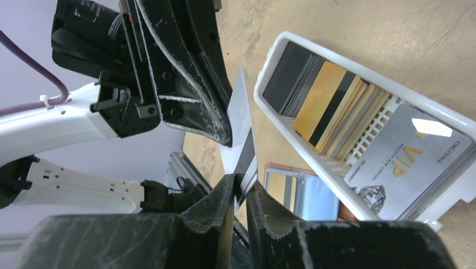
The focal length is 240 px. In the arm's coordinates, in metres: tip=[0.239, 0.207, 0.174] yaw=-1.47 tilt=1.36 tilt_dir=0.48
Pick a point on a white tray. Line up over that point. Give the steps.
White tray: pixel (458, 190)
Going straight down, the gripper lands at: (366, 192)
Gap right in the image ≈ 0.066 m
Gap up in the image ≈ -0.006 m
Image right, in the arm's axes = (cos(yaw), sin(yaw)) = (cos(-1.47), sin(-1.47)) = (0.101, -0.995)
Image up, in the arm's axes = (-sin(yaw), cos(yaw)) = (0.995, 0.101)
Move = gap right × image right + gap up × image up = 0.066 × (0.101, -0.995) + (-0.006) × (0.995, 0.101) = (0.001, -0.066) m
Target = tip + move = (0.239, 0.207) + (0.001, -0.066) = (0.240, 0.141) m
Length of the move = √(0.001² + (-0.066)²) = 0.066 m
Lined up before the move (within 0.02 m)? 0.066 ≥ 0.02, so no
